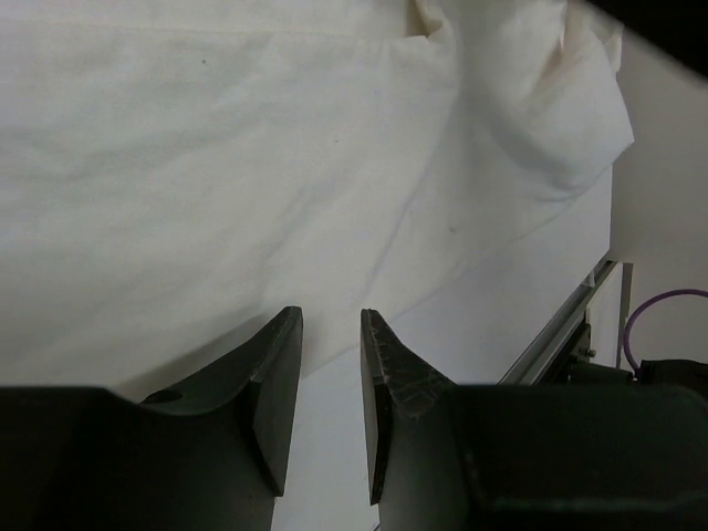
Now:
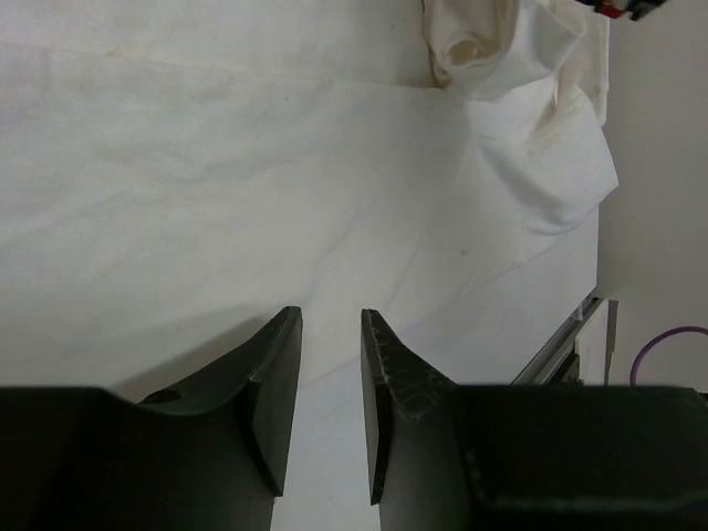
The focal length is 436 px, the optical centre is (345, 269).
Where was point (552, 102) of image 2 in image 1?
[557, 47]
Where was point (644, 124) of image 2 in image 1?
[665, 68]
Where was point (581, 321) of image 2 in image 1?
[592, 288]
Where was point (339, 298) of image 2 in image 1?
[297, 298]
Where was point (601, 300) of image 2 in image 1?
[615, 263]
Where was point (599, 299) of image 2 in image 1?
[612, 262]
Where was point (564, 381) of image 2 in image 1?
[574, 353]
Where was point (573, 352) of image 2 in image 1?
[584, 321]
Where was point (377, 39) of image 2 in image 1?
out of view
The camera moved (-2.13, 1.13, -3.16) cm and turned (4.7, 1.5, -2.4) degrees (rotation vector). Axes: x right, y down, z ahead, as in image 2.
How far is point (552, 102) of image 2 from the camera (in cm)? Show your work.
Same point in image 1: (557, 47)
Lens distortion: small
With the camera's turn undone = (557, 47) rotated by (-4.7, -1.5, 2.4) degrees = (544, 101)
Shift in x = 544 - 552 = -8 px, too small to triangulate
Depth by eye: about 39.5 cm
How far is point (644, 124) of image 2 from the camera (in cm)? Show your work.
Same point in image 1: (665, 68)
Lens distortion: small
With the camera's turn undone = (665, 68) rotated by (-4.7, -1.5, 2.4) degrees = (645, 126)
Shift in y = 126 - 124 = 2 px, too small to triangulate
Depth by eye: about 59.7 cm
